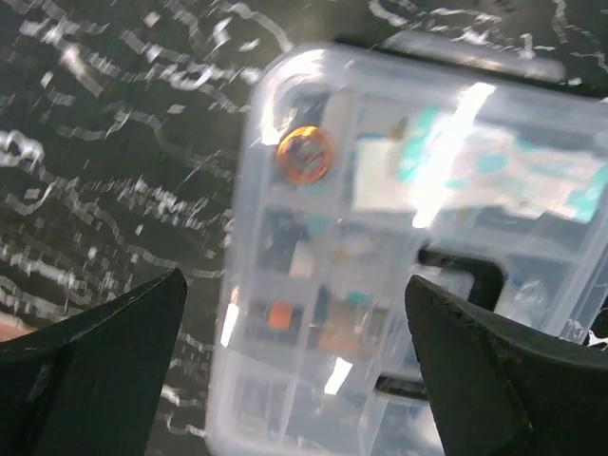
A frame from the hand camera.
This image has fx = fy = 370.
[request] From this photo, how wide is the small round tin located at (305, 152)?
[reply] 2.4 centimeters
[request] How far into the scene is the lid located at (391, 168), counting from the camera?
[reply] 16.2 centimeters
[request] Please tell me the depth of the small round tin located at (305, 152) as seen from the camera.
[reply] 16.5 centimeters
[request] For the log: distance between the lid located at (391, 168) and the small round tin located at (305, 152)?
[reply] 3.8 centimeters
